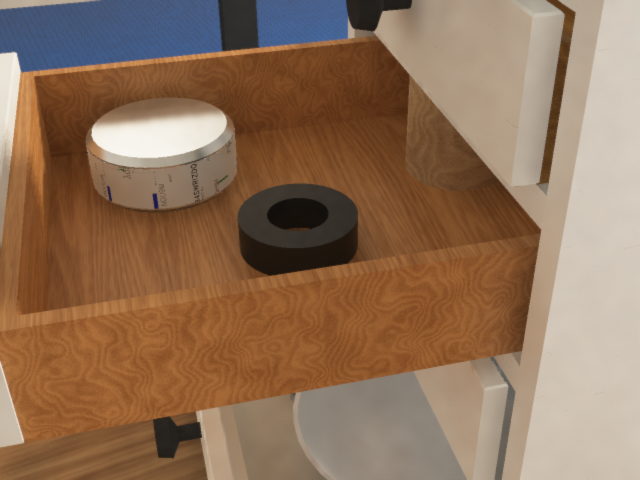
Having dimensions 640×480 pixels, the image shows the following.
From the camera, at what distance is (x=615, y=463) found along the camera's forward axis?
405 millimetres

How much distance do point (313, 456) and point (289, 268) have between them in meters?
0.150

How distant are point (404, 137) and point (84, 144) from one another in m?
0.203

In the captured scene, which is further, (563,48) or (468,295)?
(468,295)

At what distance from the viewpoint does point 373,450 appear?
55.5 cm

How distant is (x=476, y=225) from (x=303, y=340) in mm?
156

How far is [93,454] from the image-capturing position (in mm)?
585

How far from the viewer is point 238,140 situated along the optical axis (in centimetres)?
55.0

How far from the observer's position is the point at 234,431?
19.80 inches

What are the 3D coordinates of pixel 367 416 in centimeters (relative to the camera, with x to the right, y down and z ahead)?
(3.2, 12.0, 58.0)

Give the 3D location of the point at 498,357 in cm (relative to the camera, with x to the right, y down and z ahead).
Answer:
(8.3, 5.5, 39.8)

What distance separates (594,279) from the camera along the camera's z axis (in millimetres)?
334

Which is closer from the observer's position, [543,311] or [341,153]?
[543,311]

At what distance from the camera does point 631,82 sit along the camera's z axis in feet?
0.942

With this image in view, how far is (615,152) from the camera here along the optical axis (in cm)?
30.2

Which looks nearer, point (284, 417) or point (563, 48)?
point (563, 48)

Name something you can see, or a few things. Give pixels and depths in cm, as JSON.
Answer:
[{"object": "can", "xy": [162, 154], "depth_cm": 46.2}]

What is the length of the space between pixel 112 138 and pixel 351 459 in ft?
0.820
